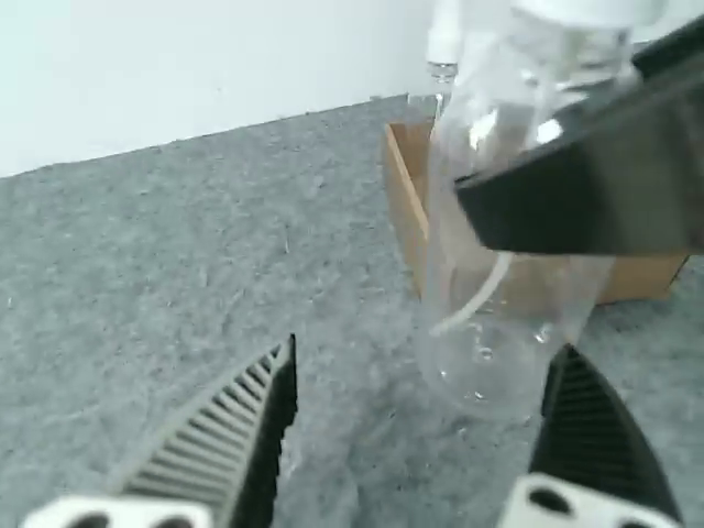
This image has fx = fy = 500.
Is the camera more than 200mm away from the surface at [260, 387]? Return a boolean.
False

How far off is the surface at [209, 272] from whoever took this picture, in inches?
13.3in.

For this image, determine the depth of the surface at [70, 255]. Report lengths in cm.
35.2cm.

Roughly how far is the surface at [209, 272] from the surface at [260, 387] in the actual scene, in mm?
248mm.

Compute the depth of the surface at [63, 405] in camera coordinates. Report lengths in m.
0.273m.

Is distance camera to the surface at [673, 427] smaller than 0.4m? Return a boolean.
True

